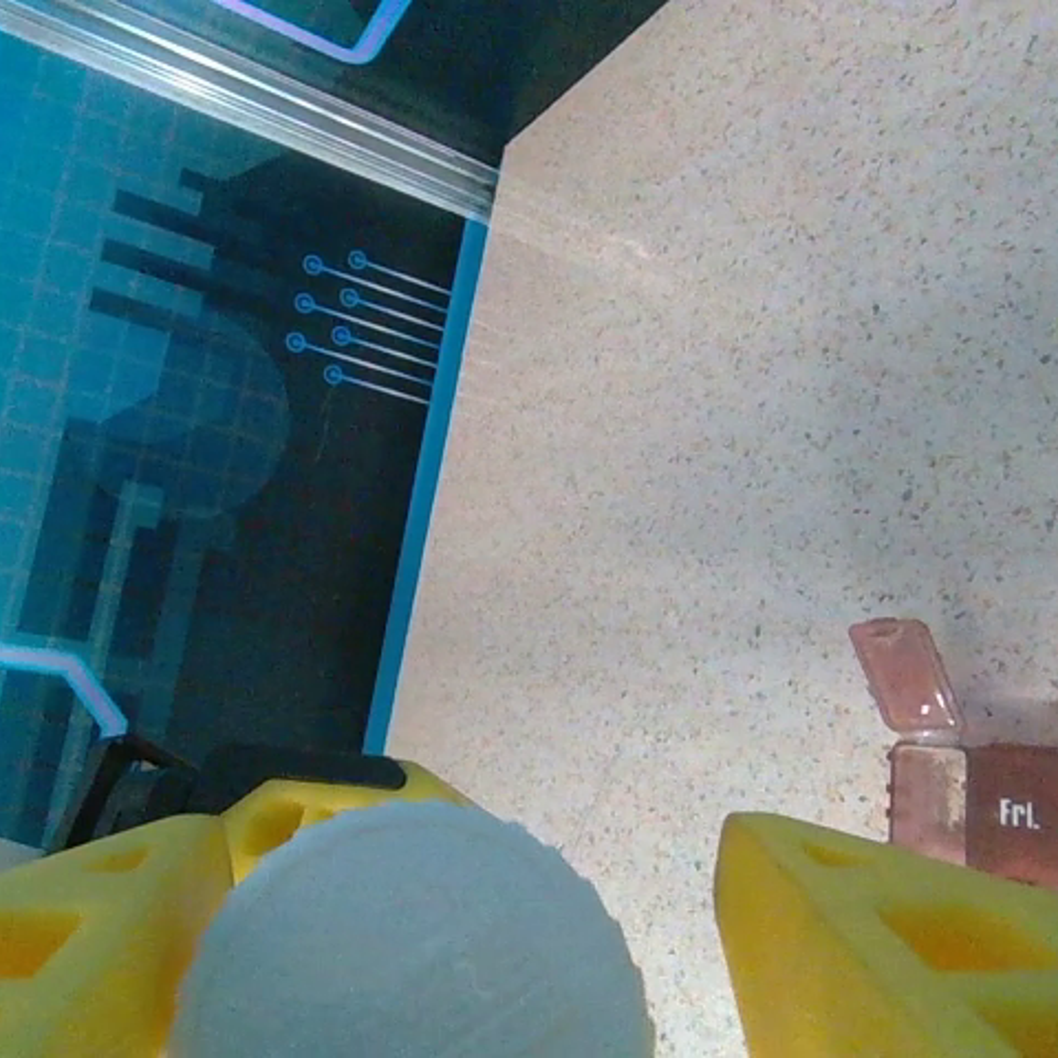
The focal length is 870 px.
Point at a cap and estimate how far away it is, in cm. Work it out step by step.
Pixel: (413, 935)
Endpoints: (206, 930), (620, 930)
Size in pixels = 620 - 206 = 414 px
Actual size ~ 3.9 cm
Distance = focal length * actual size / size in pixels = 870 * 3.9 / 414 = 8.2 cm
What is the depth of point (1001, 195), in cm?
31.1
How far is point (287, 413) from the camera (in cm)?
76.4
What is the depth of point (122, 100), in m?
0.709
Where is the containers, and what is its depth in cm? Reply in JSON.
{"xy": [1052, 816], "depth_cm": 23.0}
